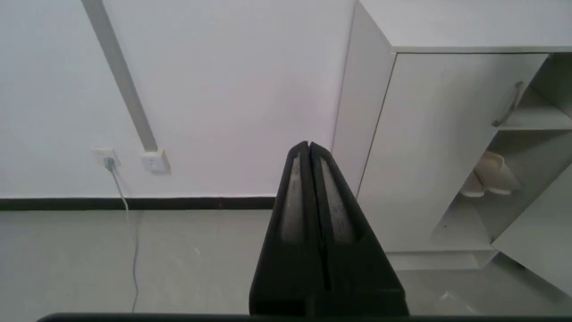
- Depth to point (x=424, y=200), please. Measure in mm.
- 708 millimeters
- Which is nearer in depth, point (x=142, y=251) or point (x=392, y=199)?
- Point (x=392, y=199)
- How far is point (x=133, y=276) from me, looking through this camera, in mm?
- 975 millimeters
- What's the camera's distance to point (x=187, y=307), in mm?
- 913 millimeters
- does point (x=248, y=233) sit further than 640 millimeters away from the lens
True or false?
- True
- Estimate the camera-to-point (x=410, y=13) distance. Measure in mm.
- 507 millimeters
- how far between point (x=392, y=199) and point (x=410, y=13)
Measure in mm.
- 394 millimeters
